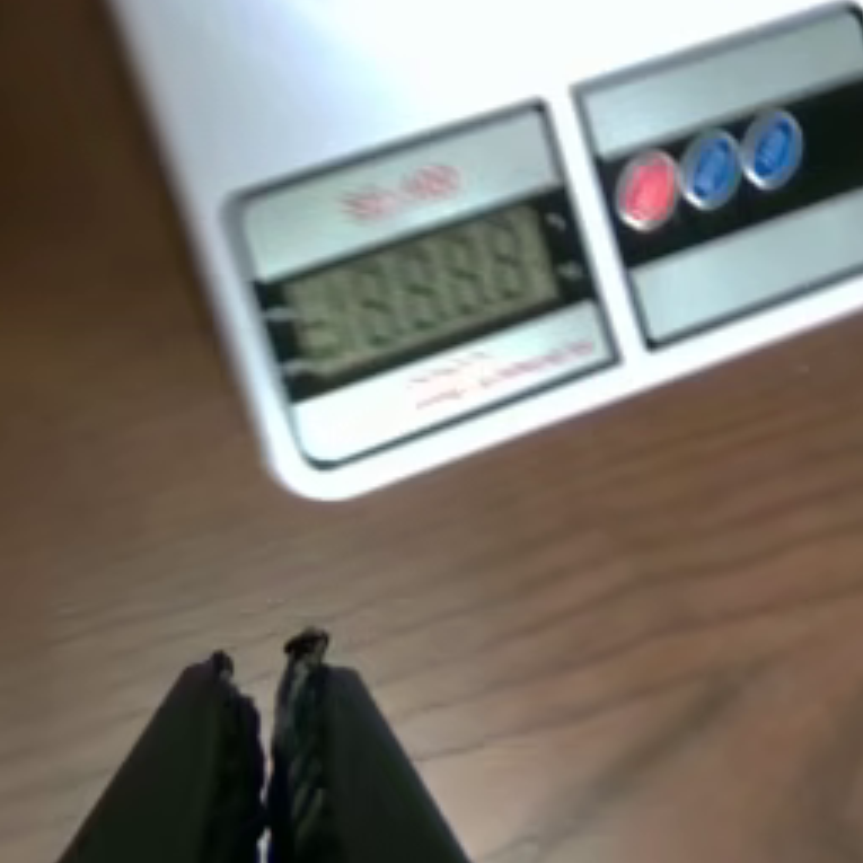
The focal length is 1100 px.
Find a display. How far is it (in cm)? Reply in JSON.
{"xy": [445, 285], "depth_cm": 21.7}
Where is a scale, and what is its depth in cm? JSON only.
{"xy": [505, 25], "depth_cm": 21.7}
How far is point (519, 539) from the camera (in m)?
0.234
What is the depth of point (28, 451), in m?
0.221
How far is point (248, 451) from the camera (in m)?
0.227
